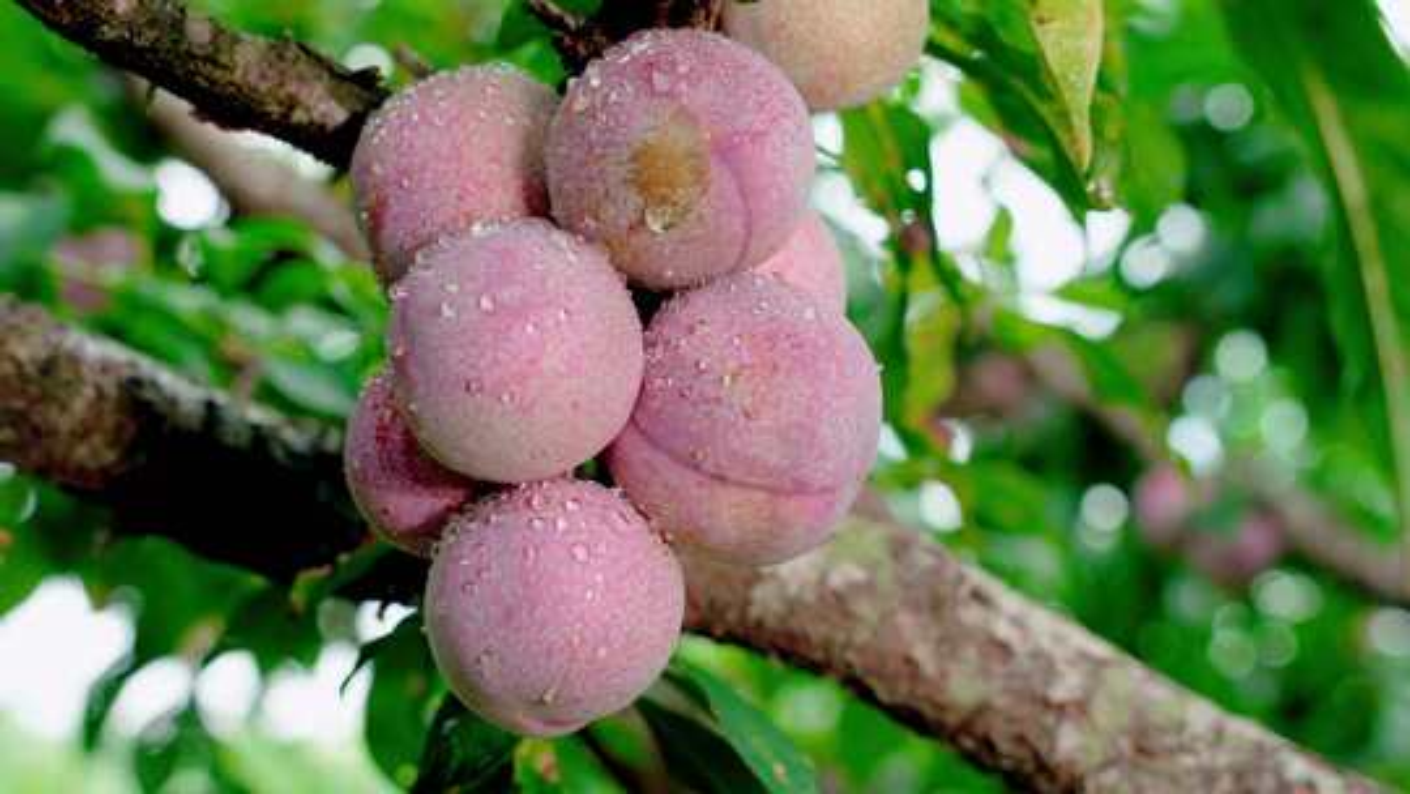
sensor-to-ripening plum with pink blush at (750, 421) distance: 45 centimetres
estimated width of the ripening plum with pink blush at (750, 421): 5 centimetres
